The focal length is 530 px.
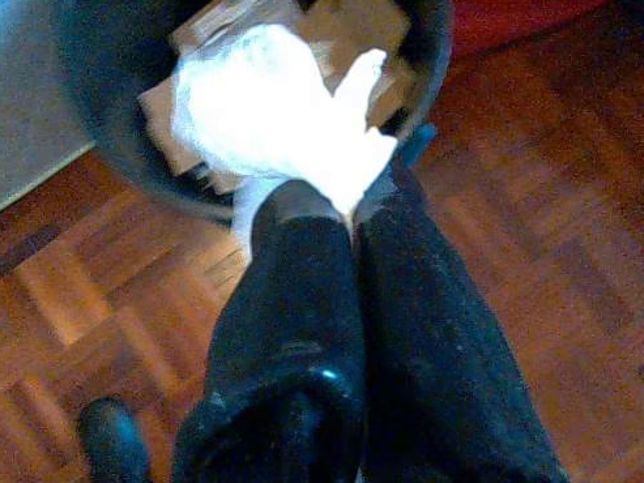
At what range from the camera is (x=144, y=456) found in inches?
24.49

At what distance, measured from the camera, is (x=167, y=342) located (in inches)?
25.75

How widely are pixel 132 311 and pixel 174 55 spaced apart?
1.126ft

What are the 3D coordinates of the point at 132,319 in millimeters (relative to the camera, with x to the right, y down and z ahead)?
(-236, 97, 656)

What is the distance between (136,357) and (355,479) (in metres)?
0.65

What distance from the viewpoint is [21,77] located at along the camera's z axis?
43.5cm

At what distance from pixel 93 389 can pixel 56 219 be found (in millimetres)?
217

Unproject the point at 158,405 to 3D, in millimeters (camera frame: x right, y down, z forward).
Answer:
(-199, 201, 646)

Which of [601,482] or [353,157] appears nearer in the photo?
[353,157]

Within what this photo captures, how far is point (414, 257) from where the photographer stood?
0.204 ft

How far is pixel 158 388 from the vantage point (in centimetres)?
64.8

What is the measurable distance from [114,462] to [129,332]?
0.15 metres

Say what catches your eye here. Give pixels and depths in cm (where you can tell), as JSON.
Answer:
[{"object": "black waste bin", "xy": [96, 77]}, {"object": "parquet floor", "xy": [540, 260], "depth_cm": 66.0}, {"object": "crumpled white tissue", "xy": [271, 118], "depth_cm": 8.6}]

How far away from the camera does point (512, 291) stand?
0.66 m

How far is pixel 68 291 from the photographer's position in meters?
0.66

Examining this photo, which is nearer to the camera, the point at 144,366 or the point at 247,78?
the point at 247,78

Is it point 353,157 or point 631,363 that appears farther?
point 631,363

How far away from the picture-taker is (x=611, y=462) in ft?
2.04
